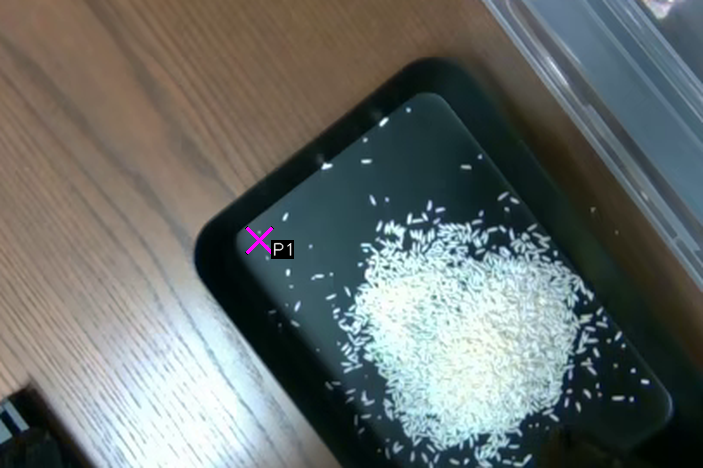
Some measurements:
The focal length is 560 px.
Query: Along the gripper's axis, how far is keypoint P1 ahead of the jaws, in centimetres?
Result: 25.5 cm.
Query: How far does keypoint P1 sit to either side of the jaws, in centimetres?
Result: 2.3 cm left.
